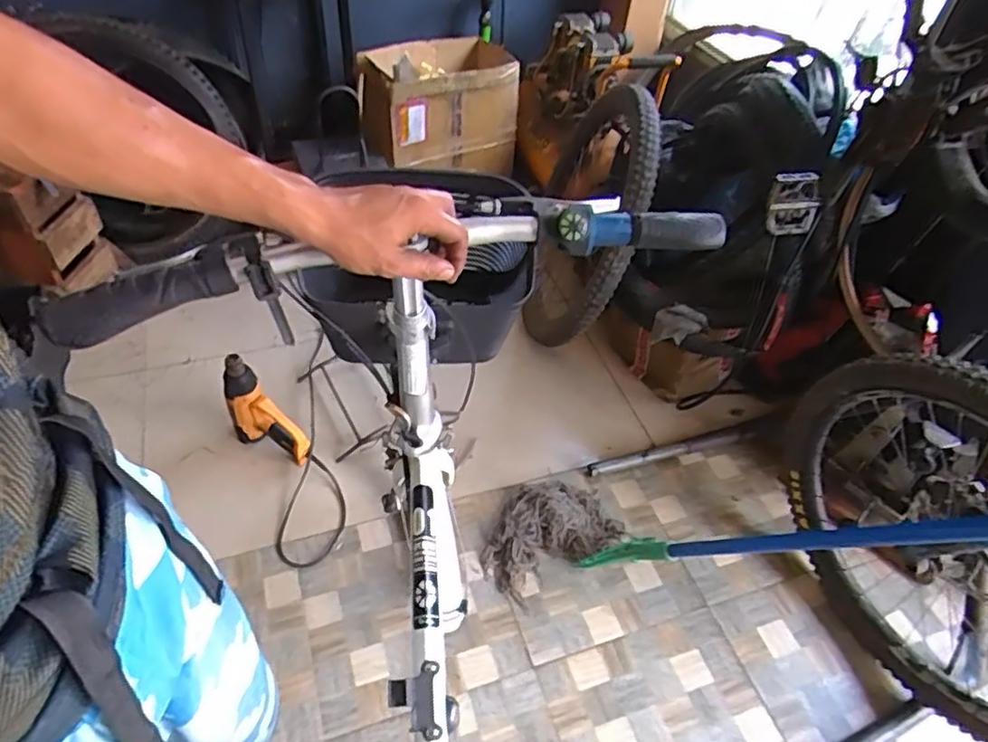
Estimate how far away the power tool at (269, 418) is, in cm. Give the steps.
Opposite edges: (224, 360), (306, 460)
Real size parallel to the image plane ≈ 28.8 cm
Apparent size = √((306 - 224)² + (460 - 360)²) = 129 px
Focal length ≈ 640 px
Distance from the camera = focal length × real size / apparent size = 640 × 28.8 / 129 = 142.9 cm
